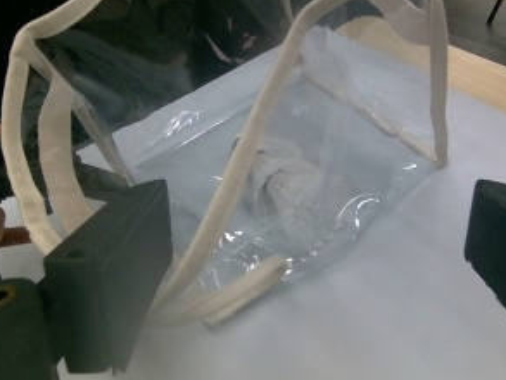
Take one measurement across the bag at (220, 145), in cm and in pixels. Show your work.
True span: about 30.4 cm
Endpoints: (4, 145), (446, 145)
Span in pixels = 446 - 4 = 442 px
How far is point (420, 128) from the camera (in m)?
0.375
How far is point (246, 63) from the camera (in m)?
0.501
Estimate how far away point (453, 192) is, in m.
0.320
